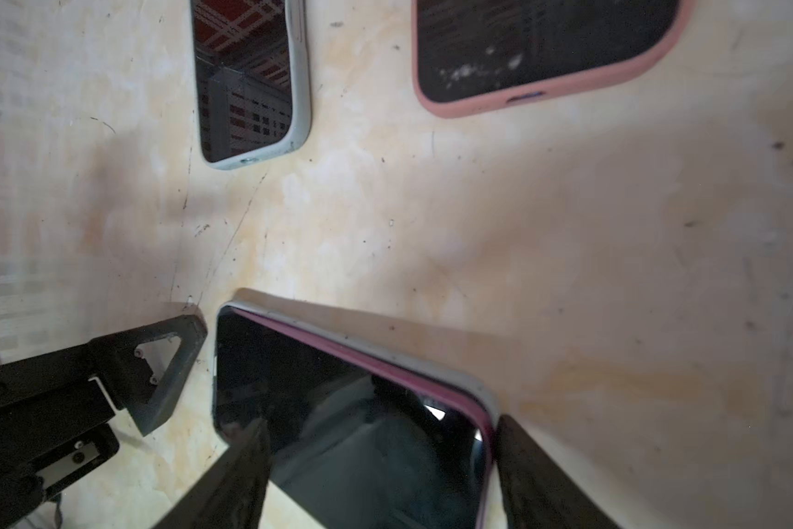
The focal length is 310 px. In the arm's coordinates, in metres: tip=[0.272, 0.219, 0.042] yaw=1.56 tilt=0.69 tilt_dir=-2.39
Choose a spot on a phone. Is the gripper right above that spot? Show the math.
Phone: pixel (249, 28)
Spot straight below the gripper: (404, 410)
Error right in the picture ≈ -0.079 m
Error up in the picture ≈ 0.155 m
Picture right, in the arm's axes = (cos(yaw), sin(yaw)) = (cos(1.56), sin(1.56)) = (0.011, 1.000)
Picture up, in the arm's axes = (-sin(yaw), cos(yaw)) = (-1.000, 0.011)
Move = error right × picture right + error up × picture up = -0.079 × (0.011, 1.000) + 0.155 × (-1.000, 0.011) = (-0.156, -0.077) m
Goal = tip + move = (0.272, 0.219) + (-0.156, -0.077) = (0.116, 0.142) m
Length of the move = √((-0.156)² + (-0.077)²) = 0.174 m
Lined up (within 0.02 m)? 0.174 ≥ 0.02, so no
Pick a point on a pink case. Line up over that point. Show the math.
Pink case: pixel (602, 76)
Spot straight below the gripper: (404, 410)
Error right in the picture ≈ 0.060 m
Error up in the picture ≈ 0.098 m
Picture right, in the arm's axes = (cos(yaw), sin(yaw)) = (cos(1.56), sin(1.56)) = (0.011, 1.000)
Picture up, in the arm's axes = (-sin(yaw), cos(yaw)) = (-1.000, 0.011)
Move = error right × picture right + error up × picture up = 0.060 × (0.011, 1.000) + 0.098 × (-1.000, 0.011) = (-0.097, 0.061) m
Goal = tip + move = (0.272, 0.219) + (-0.097, 0.061) = (0.175, 0.280) m
Length of the move = √((-0.097)² + 0.061²) = 0.115 m
Already lined up (within 0.02 m)? 0.115 ≥ 0.02, so no
